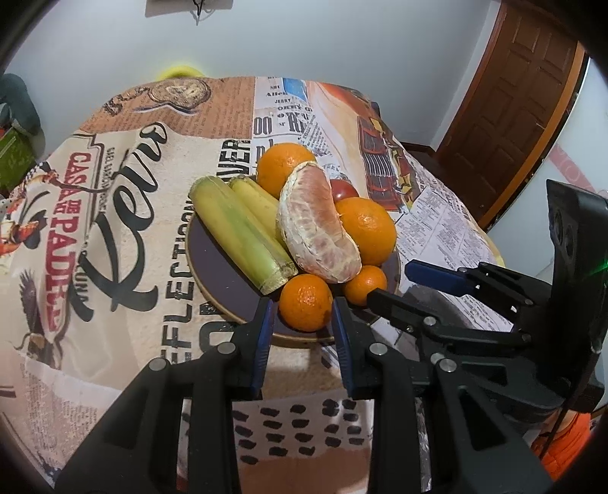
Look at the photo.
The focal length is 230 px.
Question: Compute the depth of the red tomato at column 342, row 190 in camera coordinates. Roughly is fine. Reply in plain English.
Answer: 0.22 metres or so.

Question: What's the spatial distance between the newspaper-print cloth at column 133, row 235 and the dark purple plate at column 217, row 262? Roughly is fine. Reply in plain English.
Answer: It's about 0.10 metres.

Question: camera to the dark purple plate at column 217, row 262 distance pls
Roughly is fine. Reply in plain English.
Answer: About 0.17 metres.

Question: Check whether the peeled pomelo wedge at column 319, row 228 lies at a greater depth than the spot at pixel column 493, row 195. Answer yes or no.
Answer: No.

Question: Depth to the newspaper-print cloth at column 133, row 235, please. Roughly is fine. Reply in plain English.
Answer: Depth: 0.18 metres.

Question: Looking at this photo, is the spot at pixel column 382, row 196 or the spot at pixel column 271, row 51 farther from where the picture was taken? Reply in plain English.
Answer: The spot at pixel column 271, row 51 is further.

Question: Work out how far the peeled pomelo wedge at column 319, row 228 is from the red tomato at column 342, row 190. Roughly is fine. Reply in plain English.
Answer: Best guess: 0.08 metres.

